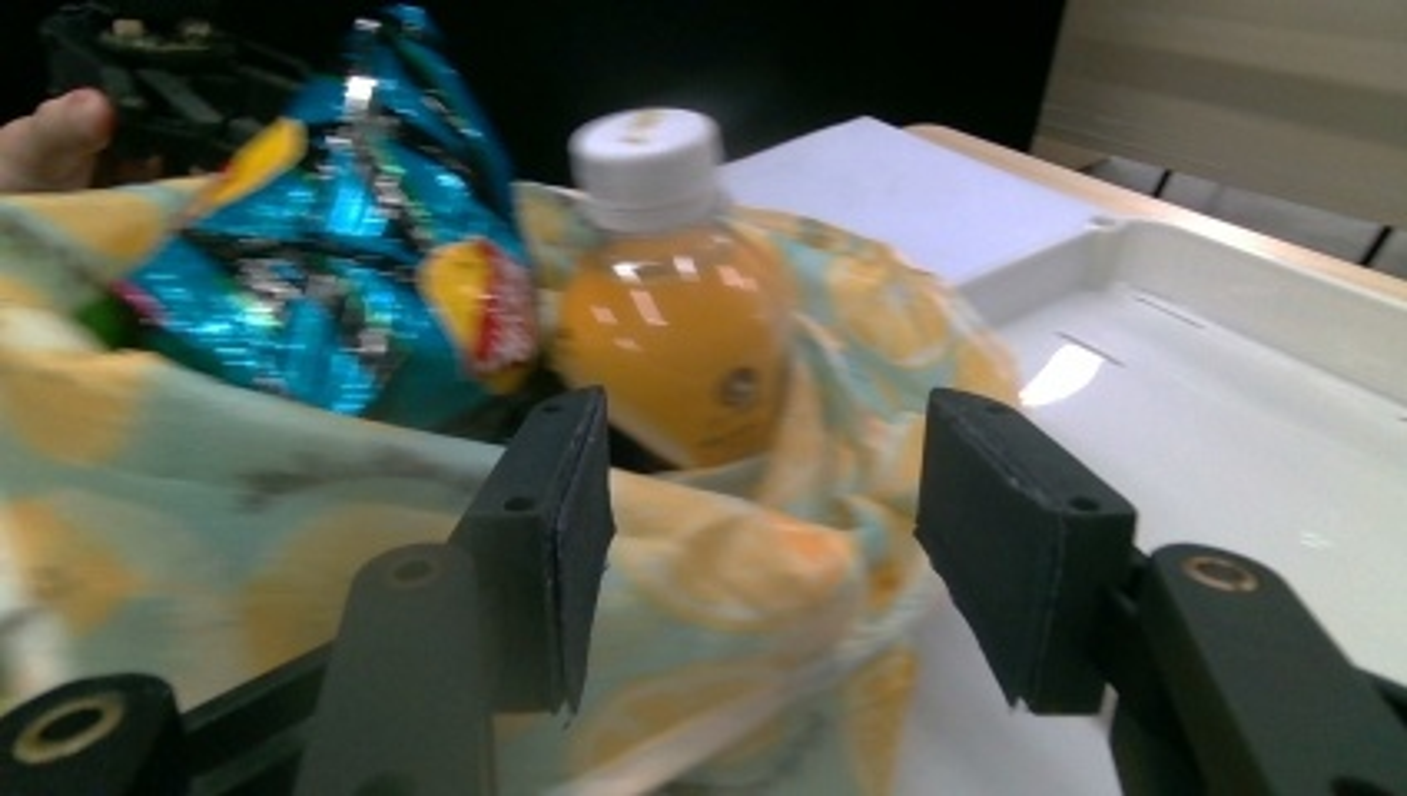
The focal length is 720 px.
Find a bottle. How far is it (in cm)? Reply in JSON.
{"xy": [671, 336], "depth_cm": 15.6}
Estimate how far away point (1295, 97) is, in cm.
121.6
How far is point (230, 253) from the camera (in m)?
0.139
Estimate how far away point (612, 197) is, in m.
0.149
